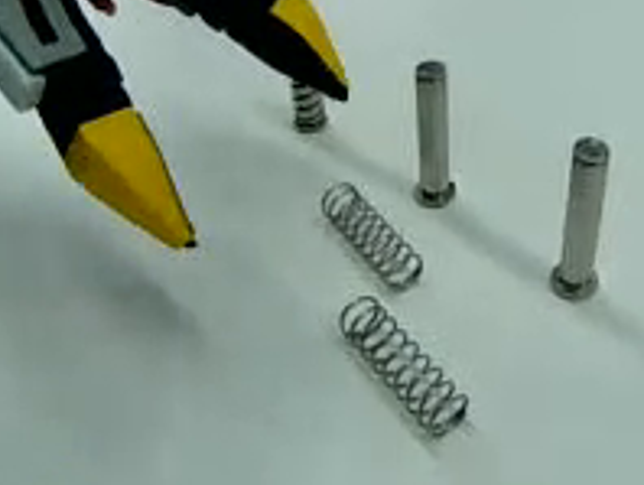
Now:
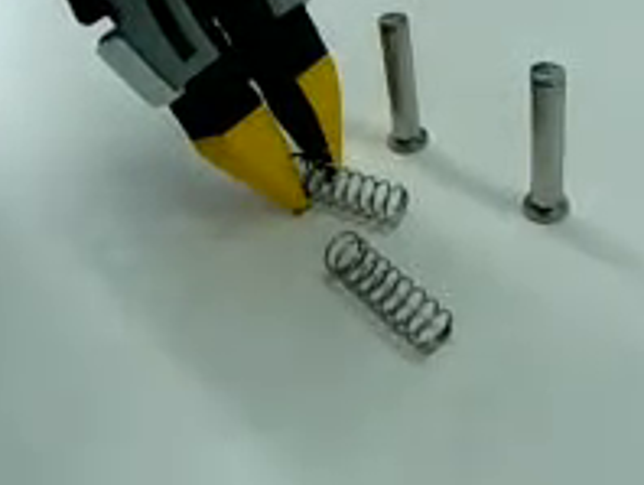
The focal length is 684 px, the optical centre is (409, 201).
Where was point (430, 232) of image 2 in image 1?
[451, 299]
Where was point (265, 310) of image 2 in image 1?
[275, 366]
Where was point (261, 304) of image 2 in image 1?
[272, 358]
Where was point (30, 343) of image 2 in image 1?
[32, 372]
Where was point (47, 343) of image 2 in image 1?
[49, 374]
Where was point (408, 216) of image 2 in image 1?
[428, 278]
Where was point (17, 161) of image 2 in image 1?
[31, 167]
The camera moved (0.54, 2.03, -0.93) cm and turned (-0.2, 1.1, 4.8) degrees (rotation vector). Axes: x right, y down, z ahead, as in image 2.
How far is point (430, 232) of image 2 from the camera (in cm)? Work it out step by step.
Same point in image 1: (451, 299)
Lens distortion: small
Corrected for the turn = (451, 299) rotated by (0.2, -1.1, -4.8) degrees = (446, 293)
Parallax in y = 293 - 232 = 61 px
Pixels from centre = 293 - 201 = 92 px
Depth = (focal length × move down - pixels from centre × move ahead) / parallax = (684 × 2.03 - 92 × (-0.93)) / 61 = (1388.52 - (-85.56)) / 61 = 1474.08 / 61 = 24.2 cm
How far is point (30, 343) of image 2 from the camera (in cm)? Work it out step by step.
Same point in image 1: (32, 372)
Lens distortion: too large to triangulate
Depth by eye ≈ 22.3 cm
